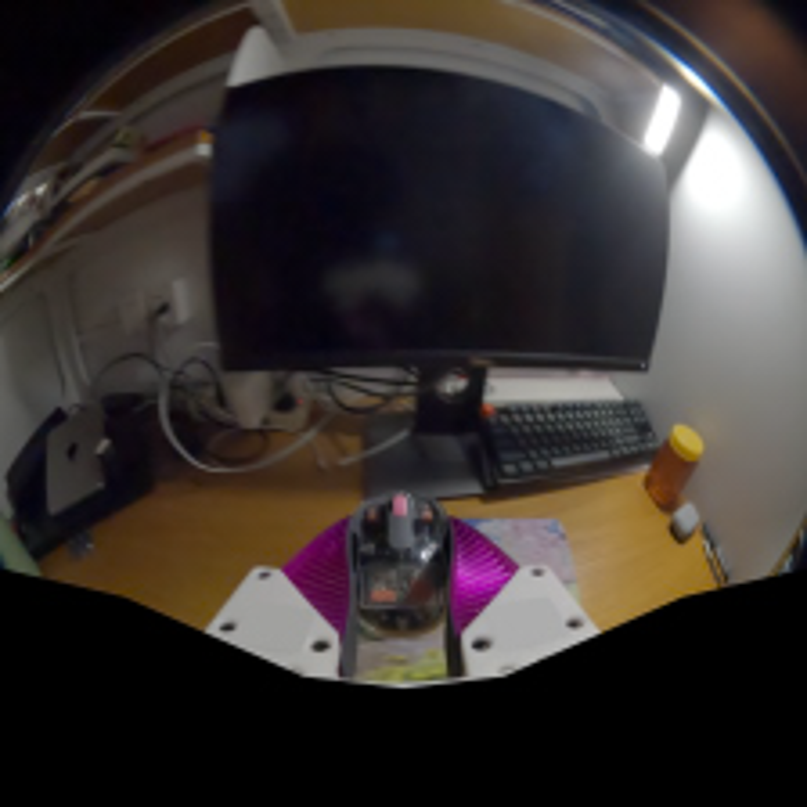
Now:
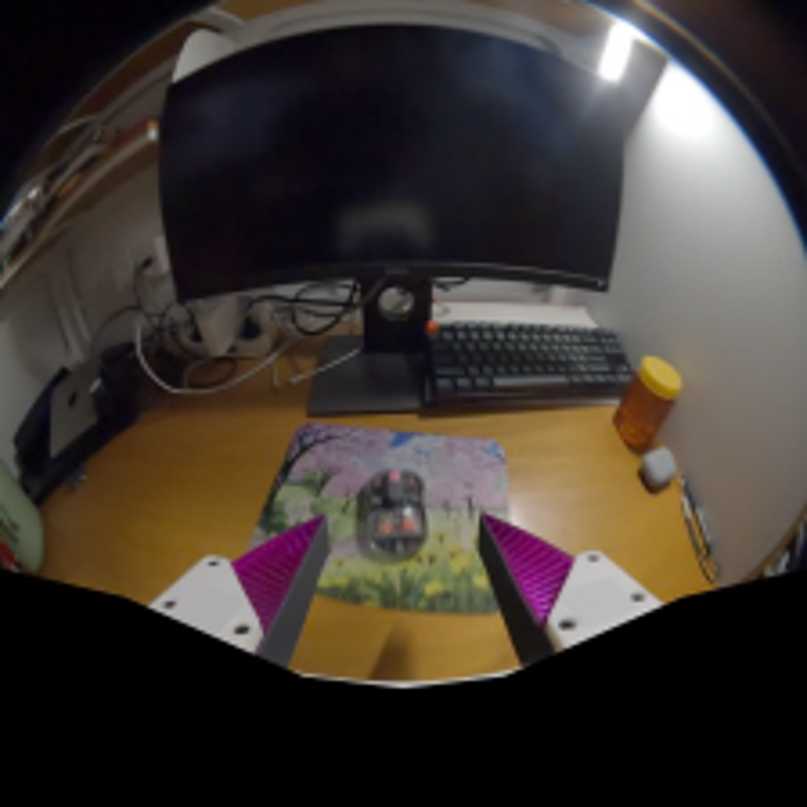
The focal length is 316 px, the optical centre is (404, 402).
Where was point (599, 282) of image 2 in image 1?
[642, 364]
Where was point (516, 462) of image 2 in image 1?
[575, 536]
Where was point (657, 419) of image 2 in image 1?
[682, 480]
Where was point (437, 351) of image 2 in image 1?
[498, 435]
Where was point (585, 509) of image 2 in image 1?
[633, 568]
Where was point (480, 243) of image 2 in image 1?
[556, 334]
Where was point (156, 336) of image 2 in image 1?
[169, 394]
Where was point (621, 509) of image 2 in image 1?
[659, 562]
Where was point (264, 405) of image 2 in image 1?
[314, 489]
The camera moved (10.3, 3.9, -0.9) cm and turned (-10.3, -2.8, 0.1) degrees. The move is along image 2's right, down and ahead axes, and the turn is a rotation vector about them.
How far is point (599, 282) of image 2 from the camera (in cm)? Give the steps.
In image 1: (642, 364)
Lens distortion: too large to triangulate
Depth ≈ 32.9 cm
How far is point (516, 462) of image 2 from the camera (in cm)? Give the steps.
In image 1: (575, 536)
Lens distortion: too large to triangulate
Depth ≈ 36.6 cm
